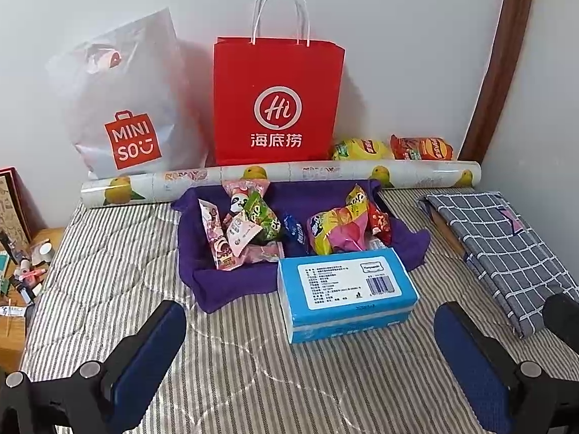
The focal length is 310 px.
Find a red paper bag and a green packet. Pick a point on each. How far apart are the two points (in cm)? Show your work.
Red paper bag: at (277, 90), depth ~ 50.5 cm
Green packet: at (257, 210), depth ~ 45.7 cm
Offset across the image ~ 21.1 cm
Depth offset = 50.5 - 45.7 = 4.8 cm
Total distance = sqrt(offset across the image**2 + depth offset**2) = sqrt(21.1**2 + 4.8**2) = 21.6 cm
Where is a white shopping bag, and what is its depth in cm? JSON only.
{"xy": [120, 88], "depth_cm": 39.1}
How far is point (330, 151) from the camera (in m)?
0.65
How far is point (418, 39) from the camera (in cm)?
59.6
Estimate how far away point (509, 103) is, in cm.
67.0
